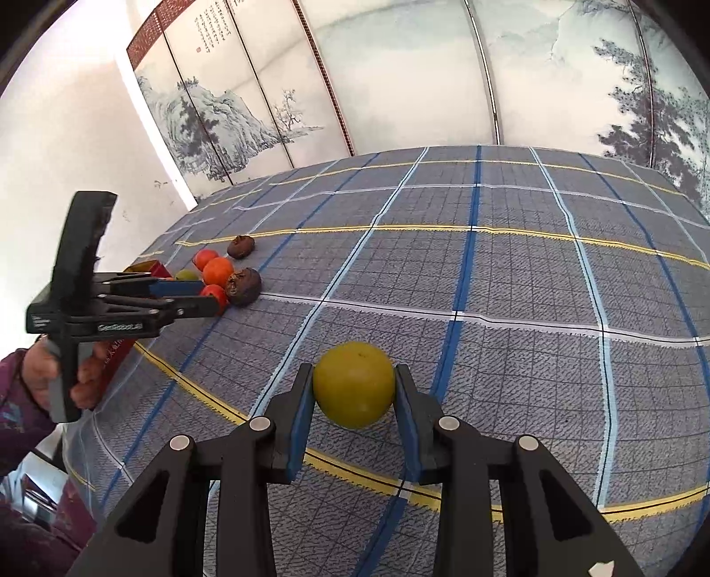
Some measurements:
What is the distance between the camera and the point at (x=186, y=236)? A rough figure will do.
About 53 centimeters
Length of the straight line joining the round yellow-green fruit near (x=354, y=389) and the plaid-clothed bench near (x=510, y=275)? A rough figure will do.
About 15 centimeters
At what distance from the camera does the round yellow-green fruit near (x=354, y=389) appear? A rough figure will do.
About 9 centimeters
Say how far the point at (x=186, y=236) is from the point at (x=167, y=287). A rough figure will do.
About 40 centimeters
How much distance lies between the point at (x=225, y=156) and the point at (x=276, y=464), point to point? A rough figure will do.
About 171 centimeters
